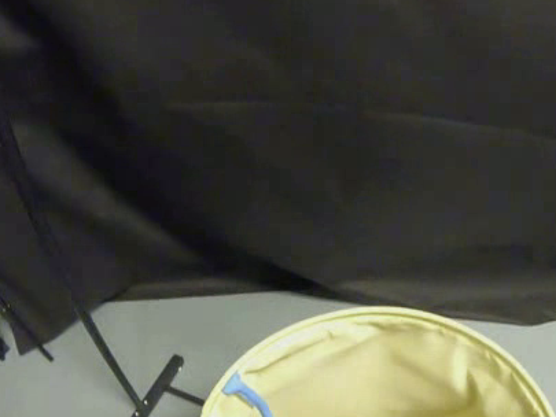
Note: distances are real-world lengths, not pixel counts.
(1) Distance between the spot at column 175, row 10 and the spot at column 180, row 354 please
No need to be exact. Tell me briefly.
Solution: Around 84 cm, point to point.
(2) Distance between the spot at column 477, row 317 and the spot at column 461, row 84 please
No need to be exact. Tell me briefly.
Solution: Around 67 cm, point to point.
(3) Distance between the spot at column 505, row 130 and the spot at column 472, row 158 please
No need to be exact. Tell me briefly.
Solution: Around 8 cm, point to point.
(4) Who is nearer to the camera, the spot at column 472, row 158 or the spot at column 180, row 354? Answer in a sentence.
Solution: The spot at column 472, row 158 is closer.
